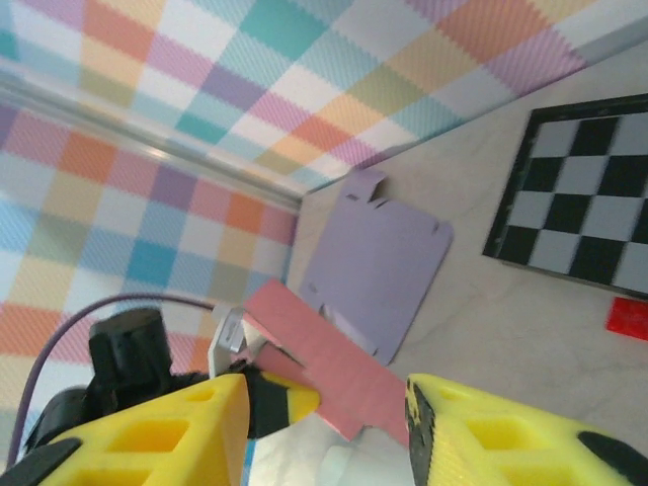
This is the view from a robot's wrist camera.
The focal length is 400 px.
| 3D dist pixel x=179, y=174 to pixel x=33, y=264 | 33.3 cm |
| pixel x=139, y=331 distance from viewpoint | 37.3 cm |
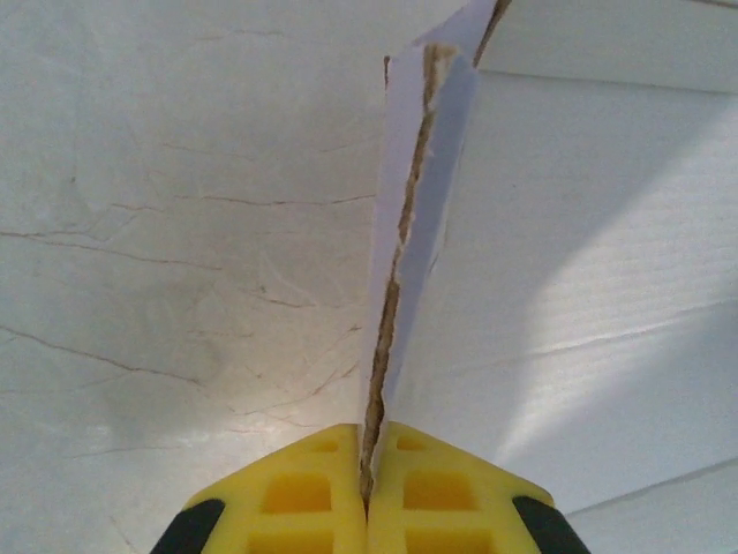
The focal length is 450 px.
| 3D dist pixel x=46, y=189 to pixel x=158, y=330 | 3.5 cm |
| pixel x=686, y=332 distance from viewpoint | 14.8 cm |
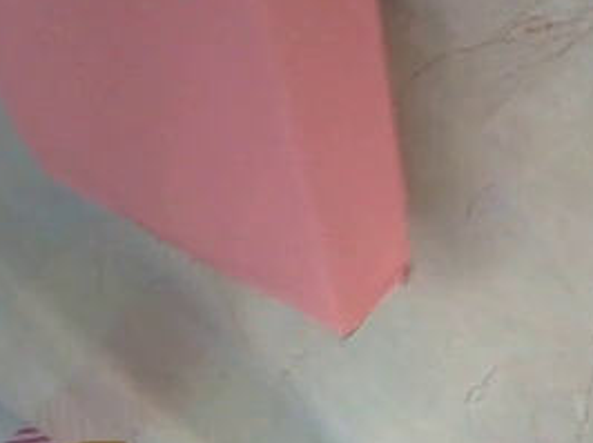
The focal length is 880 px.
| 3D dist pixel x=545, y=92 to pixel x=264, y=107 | 6.1 cm |
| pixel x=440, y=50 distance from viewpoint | 19.2 cm |
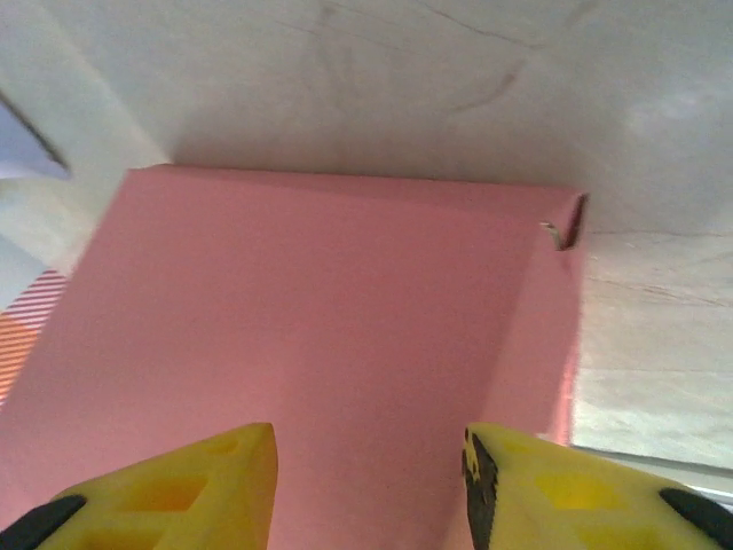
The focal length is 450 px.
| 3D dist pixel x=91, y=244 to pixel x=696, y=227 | 22.9 cm |
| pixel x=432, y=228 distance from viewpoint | 13.2 cm |
